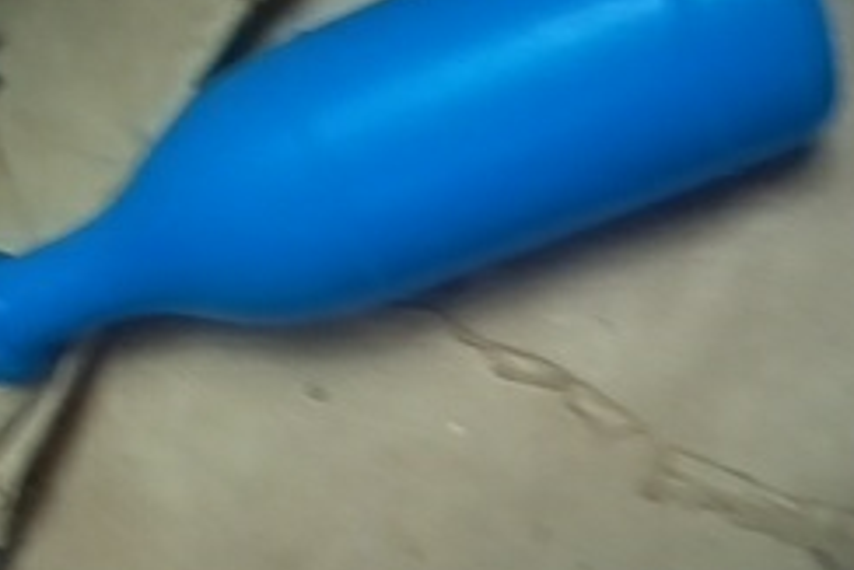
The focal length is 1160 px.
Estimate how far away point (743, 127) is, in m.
0.124
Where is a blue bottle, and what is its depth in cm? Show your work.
Pixel: (635, 54)
Endpoints: (327, 26), (431, 286)
Apparent span = sqrt((431 - 327)^2 + (286 - 26)^2) = 280 px
Physical span: about 3.1 cm
Depth = focal length * physical span / apparent span = 1160 * 3.1 / 280 = 12.8 cm
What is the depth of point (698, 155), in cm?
12.6
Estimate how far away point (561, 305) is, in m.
0.149
